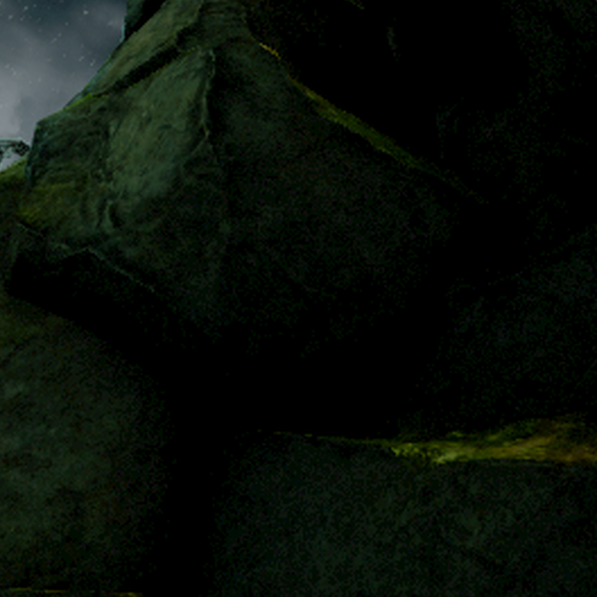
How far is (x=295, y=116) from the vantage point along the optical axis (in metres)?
5.04

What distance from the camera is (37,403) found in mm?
4816

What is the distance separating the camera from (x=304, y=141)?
4988 mm

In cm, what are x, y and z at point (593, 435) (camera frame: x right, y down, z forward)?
(131, 60, 306)

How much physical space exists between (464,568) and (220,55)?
12.6 ft

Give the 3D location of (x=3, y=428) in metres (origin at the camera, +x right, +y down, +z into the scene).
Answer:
(-1.76, 0.78, 4.73)

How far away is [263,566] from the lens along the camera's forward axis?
3.72 metres

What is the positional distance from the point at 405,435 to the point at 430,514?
1019mm

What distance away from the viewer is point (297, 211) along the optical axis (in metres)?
4.80

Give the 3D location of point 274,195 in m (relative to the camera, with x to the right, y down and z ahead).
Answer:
(-0.13, -0.69, 4.80)

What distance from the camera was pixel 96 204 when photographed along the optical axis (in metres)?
5.29

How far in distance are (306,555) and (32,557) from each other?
1.66m

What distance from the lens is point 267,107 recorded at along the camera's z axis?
198 inches

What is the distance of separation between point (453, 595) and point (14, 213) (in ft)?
15.2

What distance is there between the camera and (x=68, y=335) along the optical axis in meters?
5.09

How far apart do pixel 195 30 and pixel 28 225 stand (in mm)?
2234

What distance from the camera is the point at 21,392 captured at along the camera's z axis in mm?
4856
